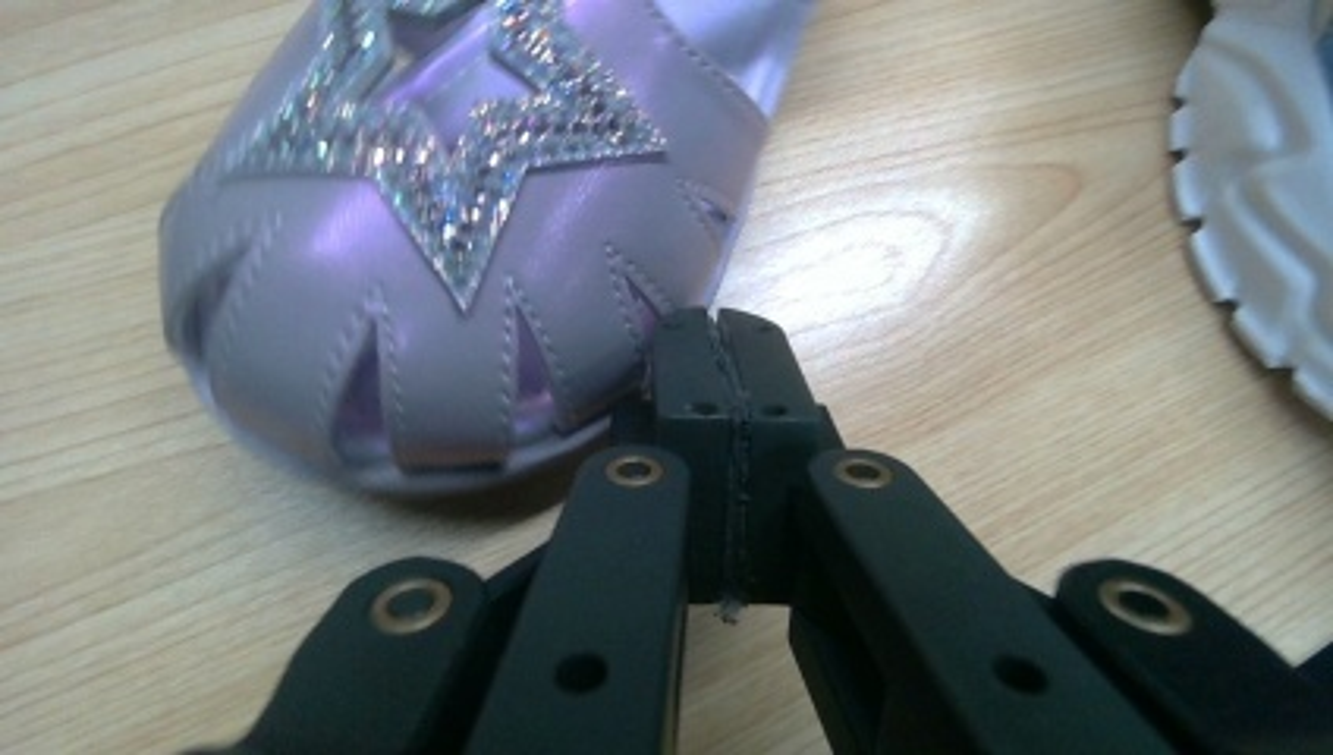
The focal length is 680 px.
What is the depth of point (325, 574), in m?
0.10
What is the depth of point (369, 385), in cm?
8.6
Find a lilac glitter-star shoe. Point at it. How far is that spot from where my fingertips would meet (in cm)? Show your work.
Where the fingertips would meet: at (696, 348), depth ≈ 10.8 cm
Lilac glitter-star shoe: at (451, 212), depth ≈ 8.6 cm
Ahead = object depth − fingertip depth = 8.6 − 10.8 = -2.2 cm
Right of the fingertips ≈ -3.2 cm
Down from the fingertips ≈ -1.6 cm
Distance = √(ahead² + right² + down²) = √((-2.2)² + (-3.2)² + (-1.6)²) = 4.2 cm
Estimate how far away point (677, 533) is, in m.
0.07
